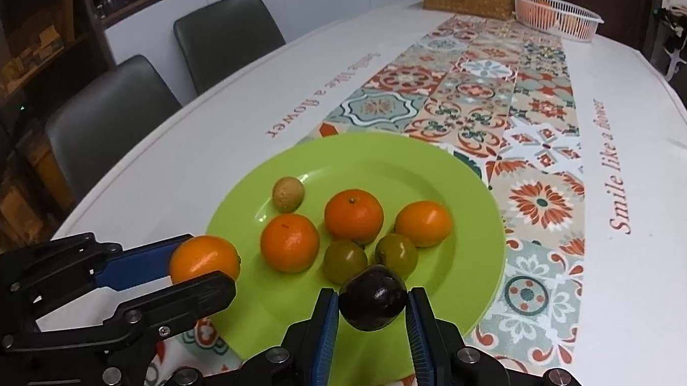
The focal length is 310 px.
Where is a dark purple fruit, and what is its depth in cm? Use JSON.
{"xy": [374, 297], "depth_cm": 11.4}
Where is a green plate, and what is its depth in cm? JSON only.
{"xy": [458, 189], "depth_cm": 23.0}
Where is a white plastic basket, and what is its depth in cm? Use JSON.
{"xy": [559, 13], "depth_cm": 55.3}
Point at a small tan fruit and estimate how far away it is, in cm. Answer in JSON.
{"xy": [288, 194], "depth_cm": 23.6}
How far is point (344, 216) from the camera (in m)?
0.20
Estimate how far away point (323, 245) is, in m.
0.22
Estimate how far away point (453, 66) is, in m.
0.44
